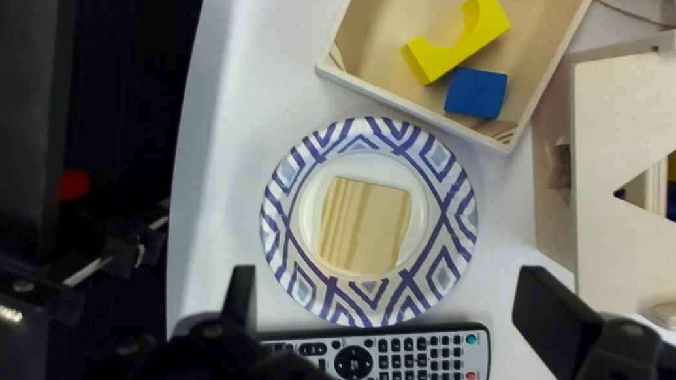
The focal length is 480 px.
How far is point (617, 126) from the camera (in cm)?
22.8
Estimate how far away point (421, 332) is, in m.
0.364
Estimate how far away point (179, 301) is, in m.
0.382
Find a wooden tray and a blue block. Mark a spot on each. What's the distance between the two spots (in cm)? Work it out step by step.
Wooden tray: at (386, 24), depth ~ 33.1 cm
Blue block: at (477, 93), depth ~ 32.2 cm
Difference in the image plane ~ 7.8 cm
Depth difference = 33.1 - 32.2 = 0.9 cm
Total distance = sqrt(difference in the image plane**2 + depth difference**2) = sqrt(7.8**2 + 0.9**2) = 7.9 cm
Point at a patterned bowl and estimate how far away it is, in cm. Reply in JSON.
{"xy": [279, 221], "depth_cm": 34.6}
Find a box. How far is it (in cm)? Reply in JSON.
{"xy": [605, 253], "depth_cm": 23.5}
